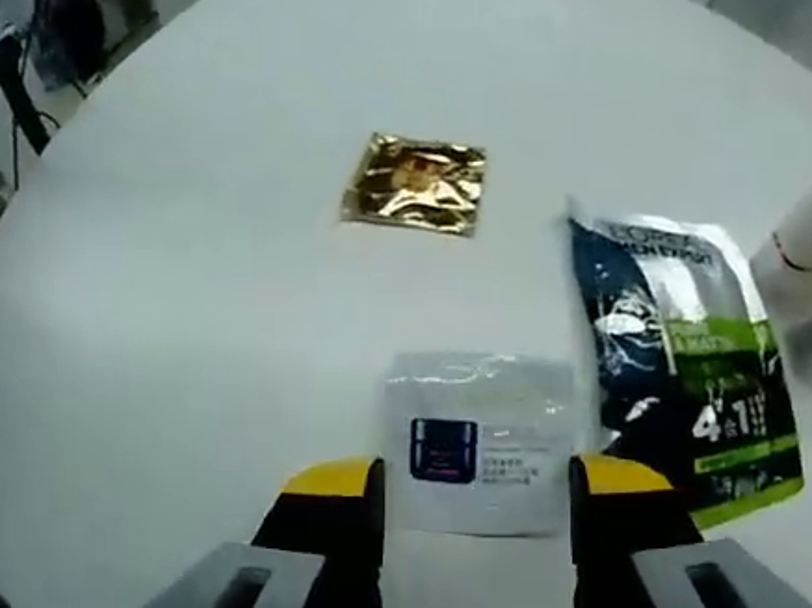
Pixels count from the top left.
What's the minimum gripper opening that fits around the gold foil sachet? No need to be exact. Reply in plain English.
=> roughly 6 cm
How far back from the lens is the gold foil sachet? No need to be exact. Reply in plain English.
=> Estimated at 19 cm.
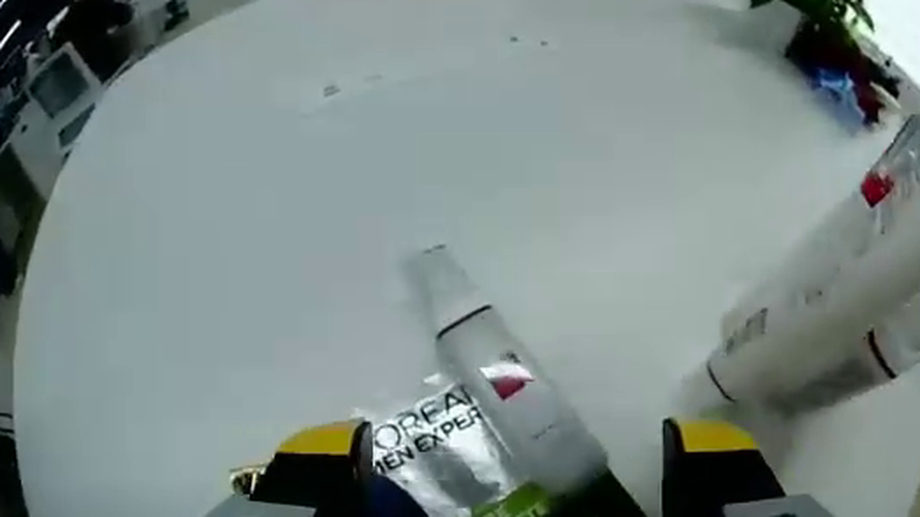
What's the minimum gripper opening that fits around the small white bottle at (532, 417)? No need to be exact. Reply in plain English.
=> roughly 3 cm
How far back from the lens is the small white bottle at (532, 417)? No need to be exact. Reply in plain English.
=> Estimated at 13 cm.
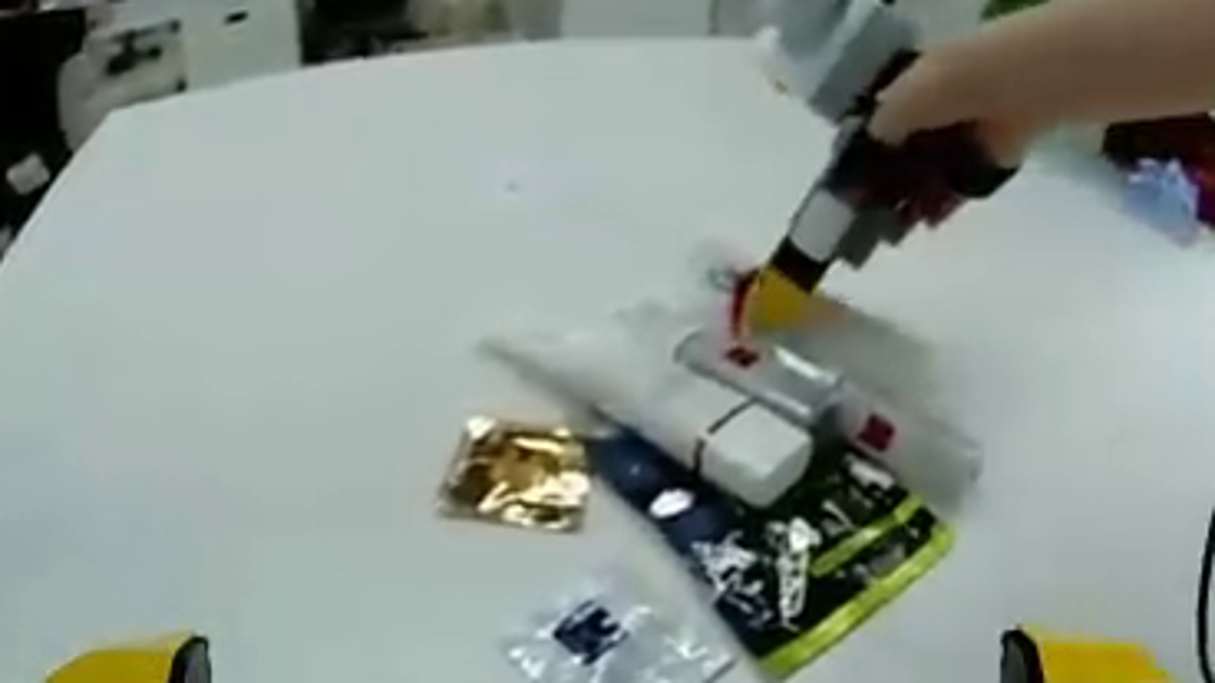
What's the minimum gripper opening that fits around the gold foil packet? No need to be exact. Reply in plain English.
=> roughly 6 cm
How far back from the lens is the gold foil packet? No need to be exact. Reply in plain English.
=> Estimated at 31 cm.
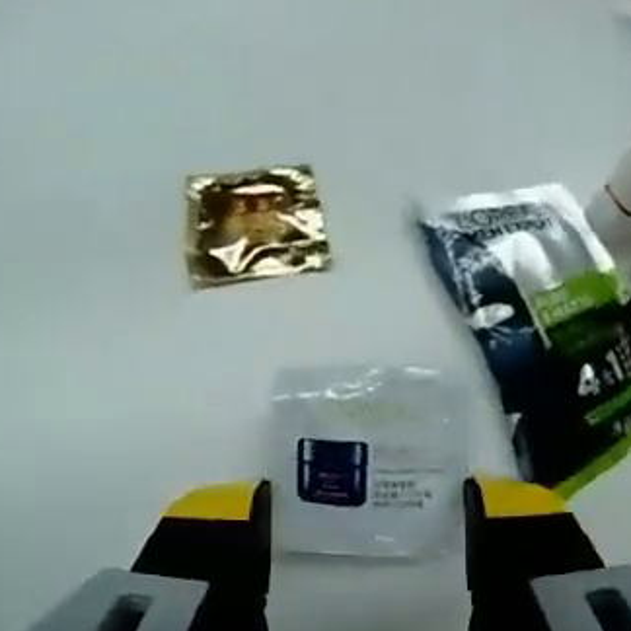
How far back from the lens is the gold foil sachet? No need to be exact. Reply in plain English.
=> Estimated at 18 cm.
